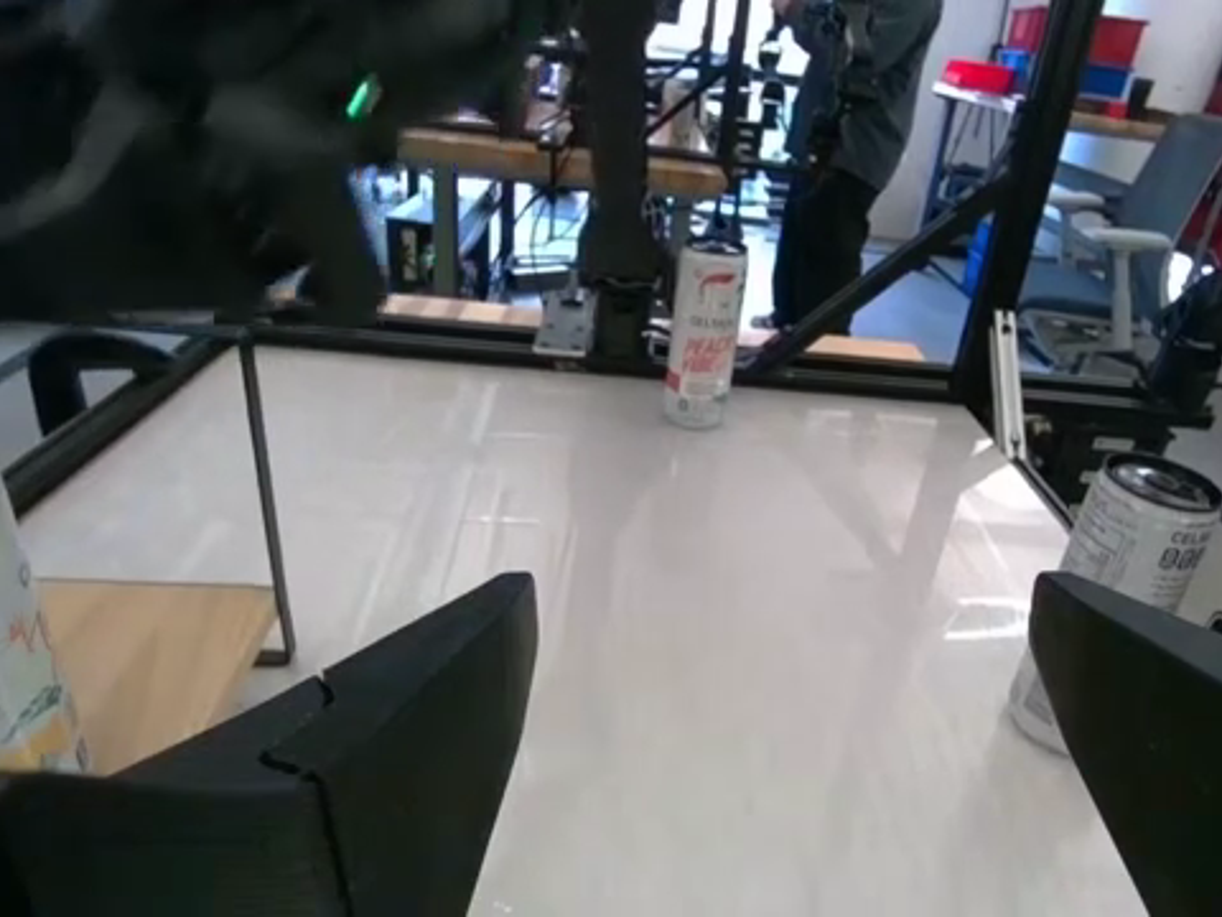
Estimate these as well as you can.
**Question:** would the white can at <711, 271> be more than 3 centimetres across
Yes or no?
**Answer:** Yes

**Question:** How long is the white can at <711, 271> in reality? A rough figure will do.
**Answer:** 17 centimetres

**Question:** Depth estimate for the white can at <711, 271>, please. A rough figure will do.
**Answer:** 69 centimetres

